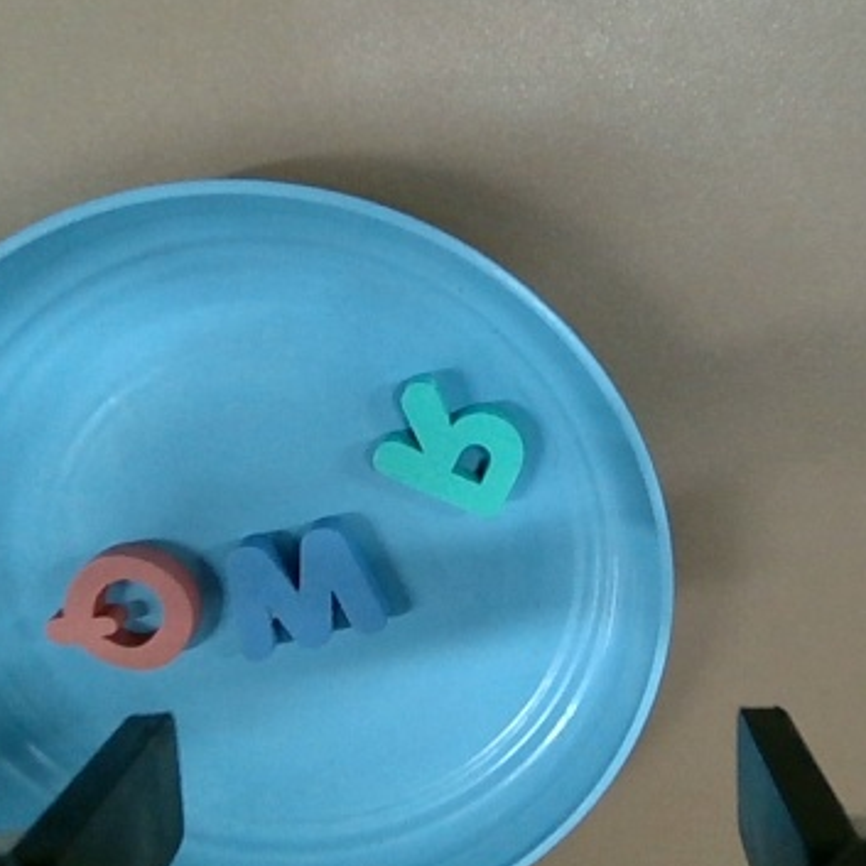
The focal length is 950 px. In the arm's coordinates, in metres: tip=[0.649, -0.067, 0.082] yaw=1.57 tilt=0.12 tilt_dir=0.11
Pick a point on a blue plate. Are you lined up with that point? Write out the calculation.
Blue plate: pixel (177, 366)
Going straight down, the gripper lands at: (472, 531)
Error right in the image ~ -0.071 m
Error up in the image ~ 0.046 m
Image right, in the arm's axes = (cos(yaw), sin(yaw)) = (cos(1.57), sin(1.57)) = (0.001, 1.000)
Image up, in the arm's axes = (-sin(yaw), cos(yaw)) = (-1.000, 0.001)
Move = error right * image right + error up * image up = -0.071 * (0.001, 1.000) + 0.046 * (-1.000, 0.001) = (-0.046, -0.071) m
Target = tip + move = (0.649, -0.067) + (-0.046, -0.071) = (0.603, -0.138) m
Distance to move = sqrt((-0.046)**2 + (-0.071)**2) = 0.085 m
Lined up (within 0.02 m)? 0.085 >= 0.02, so no
